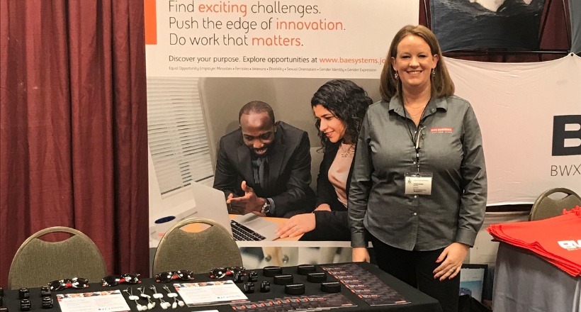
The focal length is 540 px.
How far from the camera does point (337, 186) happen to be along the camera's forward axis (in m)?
2.71

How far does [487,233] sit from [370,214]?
4.10 ft

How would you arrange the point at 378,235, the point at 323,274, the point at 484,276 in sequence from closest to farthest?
the point at 323,274 < the point at 378,235 < the point at 484,276

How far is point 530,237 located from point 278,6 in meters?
1.60

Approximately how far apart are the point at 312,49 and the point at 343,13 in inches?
9.2

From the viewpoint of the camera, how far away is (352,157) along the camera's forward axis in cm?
270

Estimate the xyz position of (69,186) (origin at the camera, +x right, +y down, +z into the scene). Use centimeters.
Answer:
(-108, 15, 263)

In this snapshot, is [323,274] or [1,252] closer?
[323,274]

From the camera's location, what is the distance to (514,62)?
310 centimetres

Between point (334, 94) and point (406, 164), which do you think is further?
point (334, 94)

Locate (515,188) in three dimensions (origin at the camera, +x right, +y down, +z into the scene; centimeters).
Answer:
(125, 18, 299)

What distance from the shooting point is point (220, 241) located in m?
2.32

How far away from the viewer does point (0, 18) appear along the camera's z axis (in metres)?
2.51

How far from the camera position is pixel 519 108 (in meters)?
2.94

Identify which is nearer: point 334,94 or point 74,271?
point 74,271

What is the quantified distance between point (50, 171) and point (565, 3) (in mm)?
2908

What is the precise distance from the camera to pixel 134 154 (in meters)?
2.73

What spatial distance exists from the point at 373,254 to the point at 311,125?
72cm

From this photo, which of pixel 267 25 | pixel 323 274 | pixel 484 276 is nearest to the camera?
pixel 323 274

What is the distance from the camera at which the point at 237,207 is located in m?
2.65

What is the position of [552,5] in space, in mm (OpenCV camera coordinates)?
(1501, -863, 3098)

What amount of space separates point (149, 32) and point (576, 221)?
2.25 metres

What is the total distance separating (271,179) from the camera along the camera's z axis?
2.67 m
